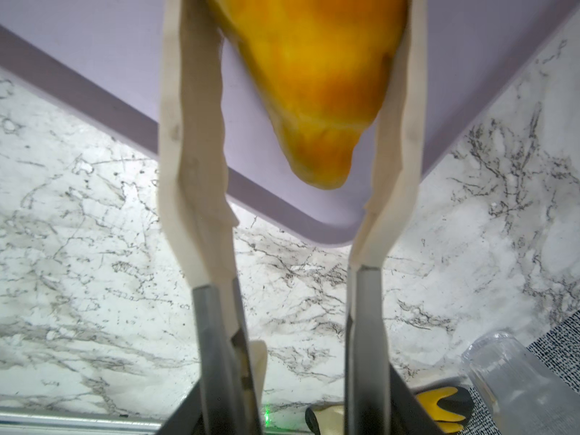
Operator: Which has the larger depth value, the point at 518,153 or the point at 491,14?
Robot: The point at 518,153.
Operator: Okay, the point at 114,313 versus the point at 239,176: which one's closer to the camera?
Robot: The point at 239,176.
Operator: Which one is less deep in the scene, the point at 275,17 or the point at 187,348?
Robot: The point at 275,17.
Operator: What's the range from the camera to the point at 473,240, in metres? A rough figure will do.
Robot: 0.19 metres.
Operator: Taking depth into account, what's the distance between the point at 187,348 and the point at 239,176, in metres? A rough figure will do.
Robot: 0.14 metres.
